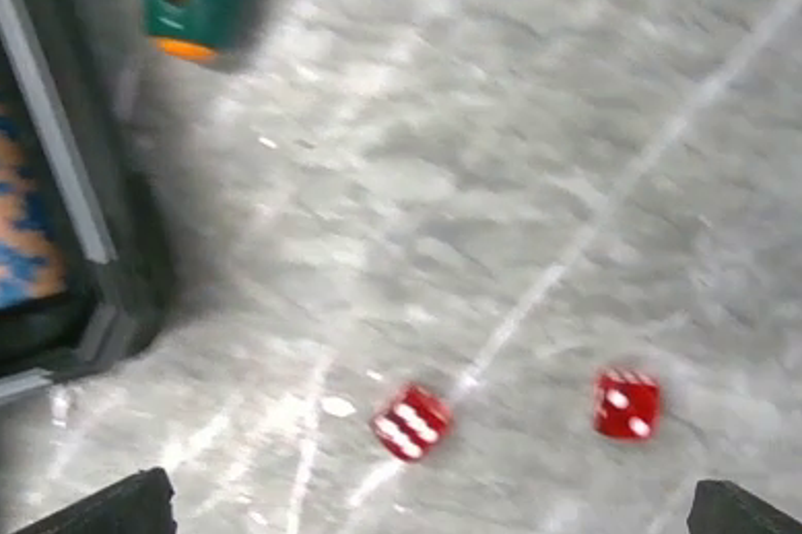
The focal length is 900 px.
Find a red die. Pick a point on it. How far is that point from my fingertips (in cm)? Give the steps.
Where the fingertips would meet: pixel (426, 494), depth ≈ 14.9 cm
Red die: pixel (411, 425), depth ≈ 26.2 cm
Ahead = object depth - fingertip depth = 26.2 - 14.9 = 11.3 cm
Right of the fingertips ≈ -0.9 cm
Down from the fingertips ≈ -0.6 cm
Distance = √(ahead² + right² + down²) = √(11.3² + (-0.9)² + (-0.6)²) = 11.4 cm
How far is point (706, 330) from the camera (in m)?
0.27
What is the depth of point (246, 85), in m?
0.26
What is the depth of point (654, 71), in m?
0.25
